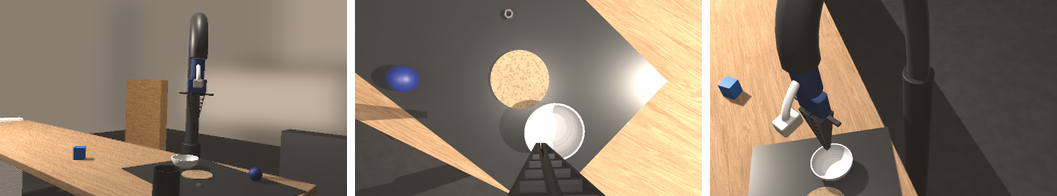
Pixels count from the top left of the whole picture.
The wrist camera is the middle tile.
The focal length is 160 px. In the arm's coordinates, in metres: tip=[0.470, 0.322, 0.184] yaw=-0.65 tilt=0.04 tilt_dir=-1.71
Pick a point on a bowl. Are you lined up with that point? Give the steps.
Bowl: at (555, 129)
Going straight down, the gripper lands at: (533, 117)
Offset right in the image ≈ 0.039 m
Offset up in the image ≈ -0.028 m
Image right, in the arm's axes = (cos(yaw), sin(yaw)) = (cos(-0.65), sin(-0.65)) = (0.796, -0.605)
Image up, in the arm's axes = (-sin(yaw), cos(yaw)) = (0.605, 0.796)
Move = offset right · image right + offset up · image up = 0.039 · (0.796, -0.605) + (-0.028) · (0.605, 0.796) = (0.014, -0.046) m
New position = tip + move = (0.470, 0.322) + (0.014, -0.046) = (0.484, 0.276) m
Length of the move = √(0.014² + (-0.046)²) = 0.048 m
Lined up (within 0.02 m)? 0.048 ≥ 0.02, so no
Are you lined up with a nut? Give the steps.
Nut: at (507, 11)
Going straight down, the gripper lands at: (533, 117)
Offset right in the image ≈ -0.037 m
Offset up in the image ≈ 0.171 m
Image right, in the arm's axes = (cos(yaw), sin(yaw)) = (cos(-0.65), sin(-0.65)) = (0.796, -0.605)
Image up, in the arm's axes = (-sin(yaw), cos(yaw)) = (0.605, 0.796)
Move = offset right · image right + offset up · image up = -0.037 · (0.796, -0.605) + 0.171 · (0.605, 0.796) = (0.074, 0.159) m
New position = tip + move = (0.470, 0.322) + (0.074, 0.159) = (0.544, 0.481) m
Length of the move = √(0.074² + 0.159²) = 0.175 m
Lined up (within 0.02 m)? 0.175 ≥ 0.02, so no
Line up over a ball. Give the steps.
Ball: at (402, 78)
Going straight down, the gripper lands at: (533, 117)
Offset right in the image ≈ -0.192 m
Offset up in the image ≈ 0.069 m
Image right, in the arm's axes = (cos(yaw), sin(yaw)) = (cos(-0.65), sin(-0.65)) = (0.796, -0.605)
Image up, in the arm's axes = (-sin(yaw), cos(yaw)) = (0.605, 0.796)
Move = offset right · image right + offset up · image up = -0.192 · (0.796, -0.605) + 0.069 · (0.605, 0.796) = (-0.111, 0.171) m
New position = tip + move = (0.470, 0.322) + (-0.111, 0.171) = (0.359, 0.493) m
Length of the move = √((-0.111)² + 0.171²) = 0.204 m
Lined up before the move (within 0.02 m)? 0.204 ≥ 0.02, so no
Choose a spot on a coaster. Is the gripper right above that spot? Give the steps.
Coaster: at (519, 79)
Going straight down, the gripper lands at: (533, 117)
Offset right in the image ≈ -0.022 m
Offset up in the image ≈ 0.061 m
Image right, in the arm's axes = (cos(yaw), sin(yaw)) = (cos(-0.65), sin(-0.65)) = (0.796, -0.605)
Image up, in the arm's axes = (-sin(yaw), cos(yaw)) = (0.605, 0.796)
Move = offset right · image right + offset up · image up = -0.022 · (0.796, -0.605) + 0.061 · (0.605, 0.796) = (0.019, 0.062) m
New position = tip + move = (0.470, 0.322) + (0.019, 0.062) = (0.489, 0.384) m
Length of the move = √(0.019² + 0.062²) = 0.065 m
Lined up (within 0.02 m)? 0.065 ≥ 0.02, so no
